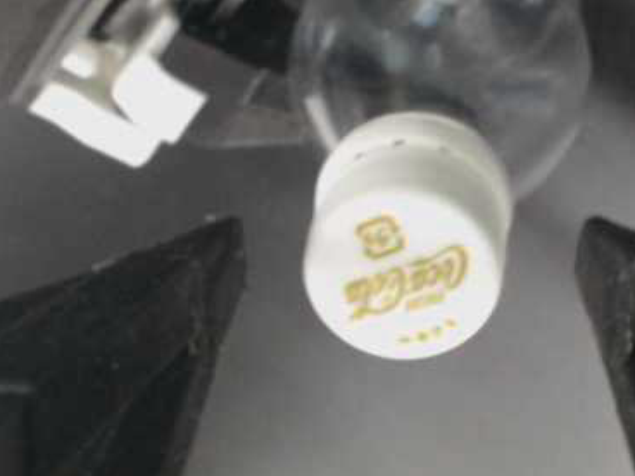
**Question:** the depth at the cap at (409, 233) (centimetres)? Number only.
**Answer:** 16

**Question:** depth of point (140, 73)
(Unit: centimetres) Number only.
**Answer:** 26

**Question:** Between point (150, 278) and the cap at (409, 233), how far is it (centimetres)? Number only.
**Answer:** 5

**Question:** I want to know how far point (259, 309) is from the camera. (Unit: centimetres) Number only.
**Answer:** 40

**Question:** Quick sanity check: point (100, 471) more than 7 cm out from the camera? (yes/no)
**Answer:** Yes

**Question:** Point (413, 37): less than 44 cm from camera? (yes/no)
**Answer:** Yes

